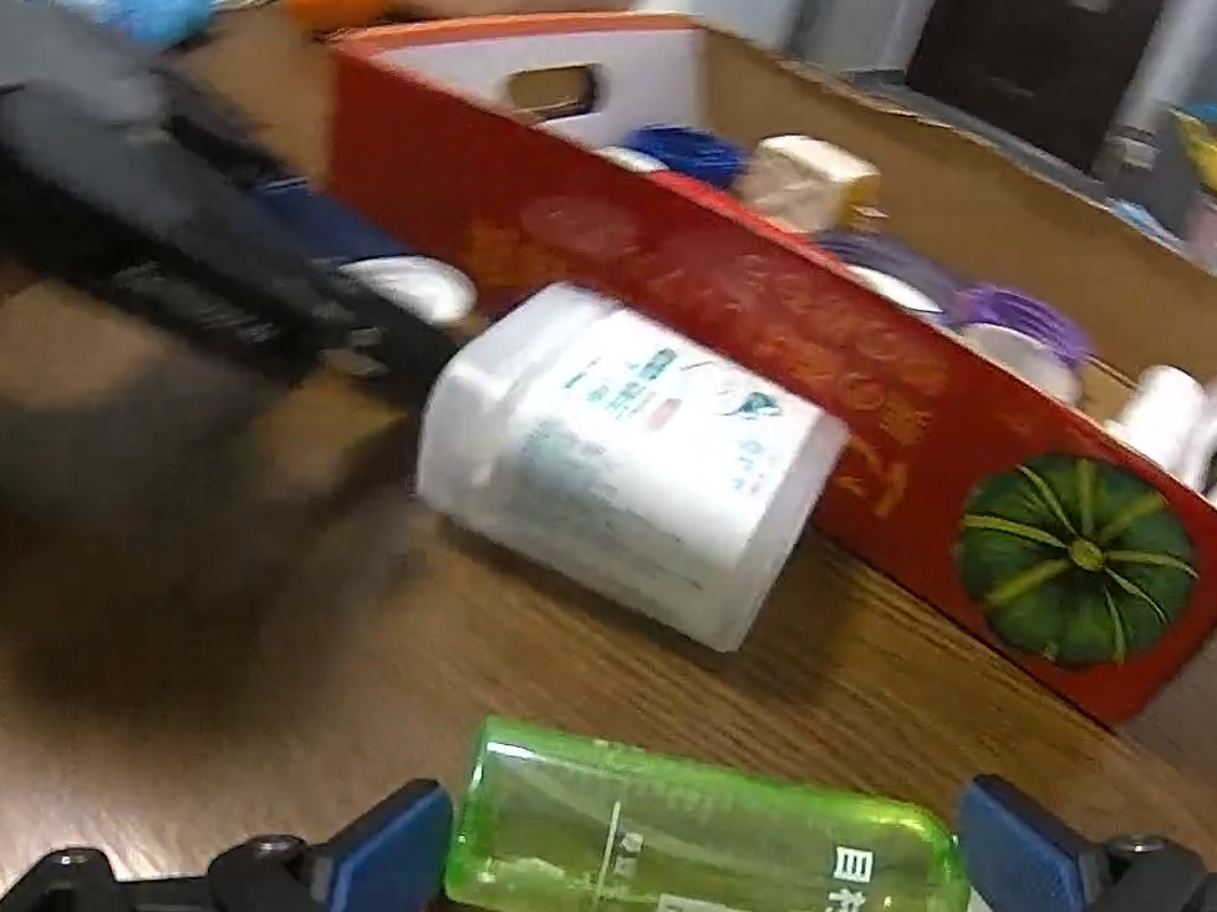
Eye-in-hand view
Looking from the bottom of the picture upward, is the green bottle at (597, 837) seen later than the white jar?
no
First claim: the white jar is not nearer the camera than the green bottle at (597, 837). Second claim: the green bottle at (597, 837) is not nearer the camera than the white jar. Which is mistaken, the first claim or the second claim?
the second claim
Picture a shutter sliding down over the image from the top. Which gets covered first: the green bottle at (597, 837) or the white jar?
the white jar
